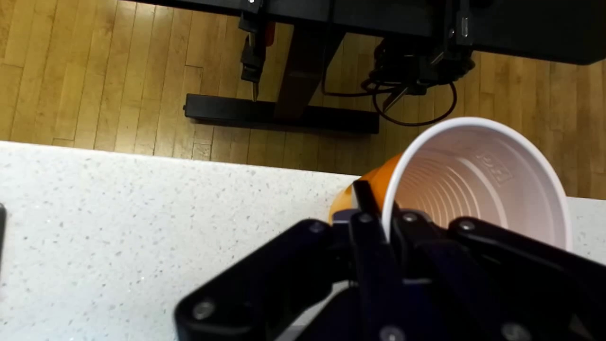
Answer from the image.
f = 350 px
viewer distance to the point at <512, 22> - 36.0 centimetres
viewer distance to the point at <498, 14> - 35.6 centimetres
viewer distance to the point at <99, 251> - 25.1 centimetres
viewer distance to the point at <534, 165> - 15.7 centimetres
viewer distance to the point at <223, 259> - 26.4 centimetres
